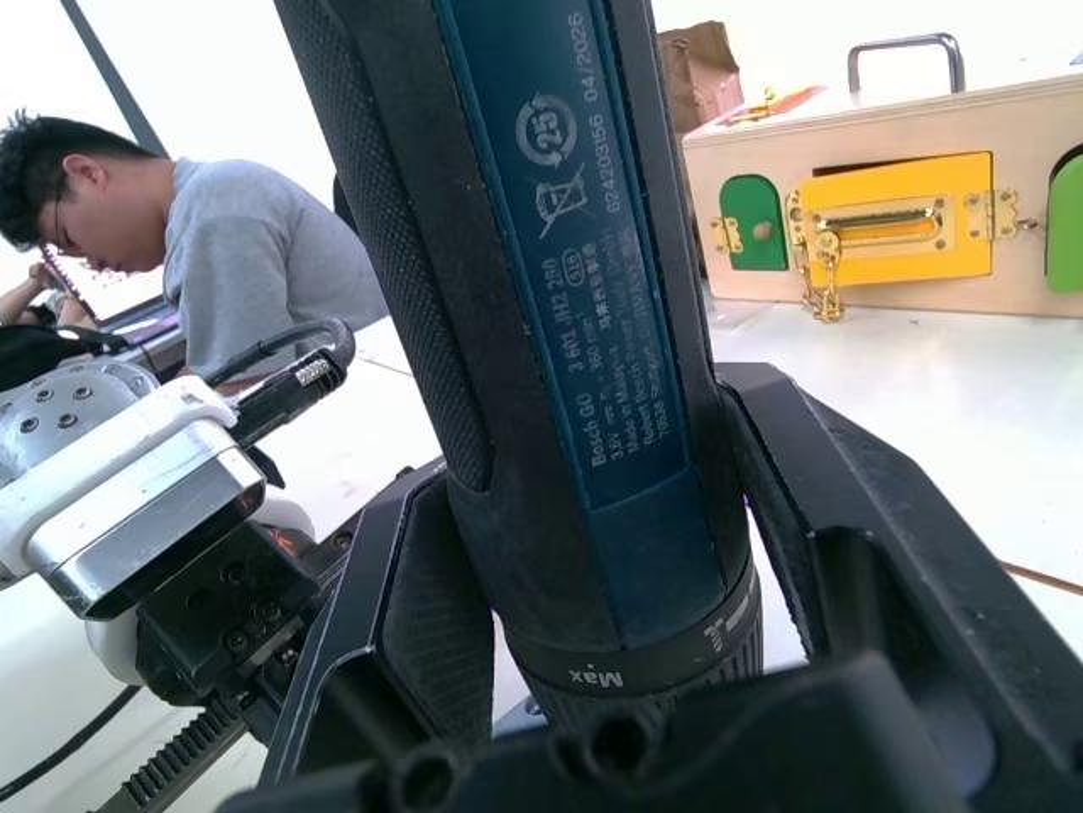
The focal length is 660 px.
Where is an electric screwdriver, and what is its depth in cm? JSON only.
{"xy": [505, 119], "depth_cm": 5.7}
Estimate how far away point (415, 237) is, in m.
0.060
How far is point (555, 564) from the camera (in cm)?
7.2
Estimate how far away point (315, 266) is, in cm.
92.8
